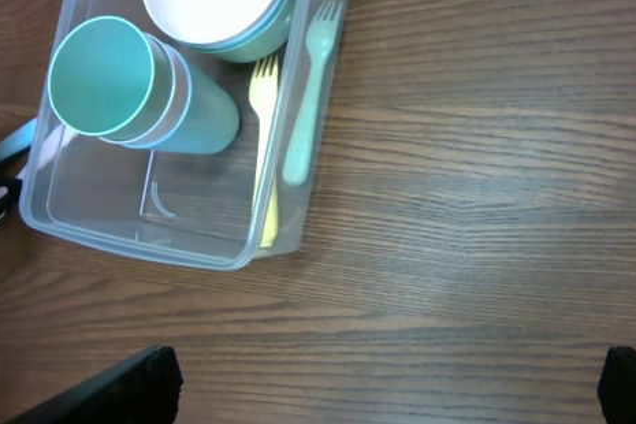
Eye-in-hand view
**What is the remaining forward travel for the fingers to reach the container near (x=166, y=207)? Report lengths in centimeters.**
28.7 centimeters

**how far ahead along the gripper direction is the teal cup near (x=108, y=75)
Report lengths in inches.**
9.6 inches

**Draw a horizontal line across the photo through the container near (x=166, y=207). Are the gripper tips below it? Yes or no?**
Yes

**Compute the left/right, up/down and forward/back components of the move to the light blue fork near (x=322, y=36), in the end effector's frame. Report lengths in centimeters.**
Left 4.5 centimeters, up 5.3 centimeters, forward 26.6 centimeters

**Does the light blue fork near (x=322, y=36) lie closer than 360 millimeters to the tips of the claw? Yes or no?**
Yes

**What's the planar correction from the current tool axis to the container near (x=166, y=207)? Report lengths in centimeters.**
Left 19.6 centimeters, down 9.1 centimeters

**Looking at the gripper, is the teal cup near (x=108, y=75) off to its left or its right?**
Left

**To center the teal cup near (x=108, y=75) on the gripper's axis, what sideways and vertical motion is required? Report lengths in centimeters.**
Left 19.2 centimeters, up 2.9 centimeters

